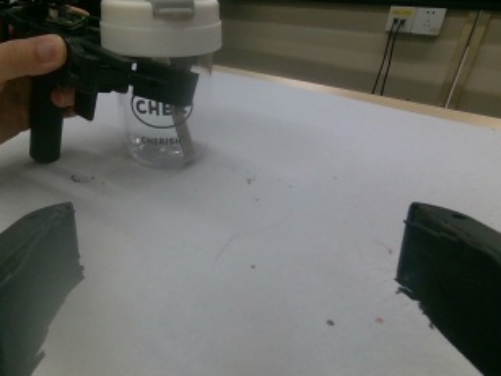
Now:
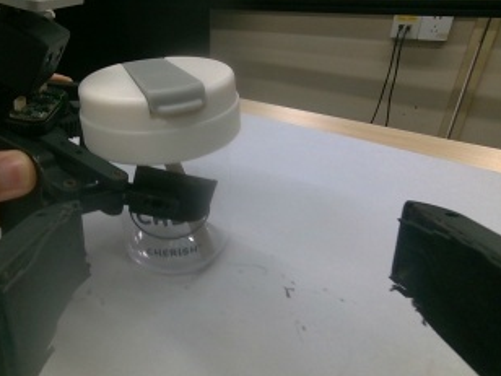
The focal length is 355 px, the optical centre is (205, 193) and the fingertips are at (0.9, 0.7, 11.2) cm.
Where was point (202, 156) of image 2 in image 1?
[190, 56]
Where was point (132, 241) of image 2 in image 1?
[131, 143]
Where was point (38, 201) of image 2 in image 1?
[67, 74]
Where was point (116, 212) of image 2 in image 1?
[122, 90]
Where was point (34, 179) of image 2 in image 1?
[66, 55]
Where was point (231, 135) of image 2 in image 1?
[213, 47]
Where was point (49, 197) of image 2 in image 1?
[75, 69]
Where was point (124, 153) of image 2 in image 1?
[131, 47]
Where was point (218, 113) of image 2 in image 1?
[204, 24]
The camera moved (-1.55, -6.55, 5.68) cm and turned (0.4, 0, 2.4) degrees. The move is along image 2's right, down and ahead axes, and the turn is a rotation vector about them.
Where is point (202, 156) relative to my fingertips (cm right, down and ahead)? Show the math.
Match in image 1: (190, 56)
Lens distortion: small
Corrected for the turn = (190, 56) rotated by (-0.4, 0, -2.4) degrees = (184, 60)
Parallax in y = 60 - 156 = -96 px
Pixels from centre = 60 - 193 = -133 px
Depth = (focal length * move down - pixels from centre * move ahead) / parallax = (355 * (-6.55) - (-133) * 5.68) / (-96) = (-2325.25 - (-755.44)) / (-96) = -1569.81 / (-96) = 16.4 cm
Right of the camera = (x - centre x) * depth / focal length = (202 - 205) * 16.4 / 355 = -0.1 cm
Down from the camera = (y - centre y) * depth / focal length = (156 - 193) * 16.4 / 355 = -1.7 cm
Offset = (right, down, depth) - fingertips = (-0.1, -1.7, 16.4) - (0.9, 0.7, 11.2) = (-1.0, -2.4, 5.2) cm
Is that point where the fingertips would close? no
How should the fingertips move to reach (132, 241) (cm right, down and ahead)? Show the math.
Match in image 1: (131, 143)
Lens distortion: small
Corrected for the turn = (131, 143) rotated by (-0.4, 0, -2.4) degrees = (129, 149)
Parallax in y = 149 - 241 = -92 px
Pixels from centre = 149 - 193 = -44 px
Depth = (focal length * move down - pixels from centre * move ahead) / parallax = (355 * (-6.55) - (-44) * 5.68) / (-92) = (-2325.25 - (-249.92)) / (-92) = -2075.33 / (-92) = 22.6 cm
Right of the camera = (x - centre x) * depth / focal length = (132 - 205) * 22.6 / 355 = -4.6 cm
Down from the camera = (y - centre y) * depth / focal length = (241 - 193) * 22.6 / 355 = 3.1 cm
Offset = (right, down, depth) - fingertips = (-4.6, 3.1, 22.6) - (0.9, 0.7, 11.2) = (-5.5, 2.4, 11.4) cm
Is that point where the fingertips would close? no
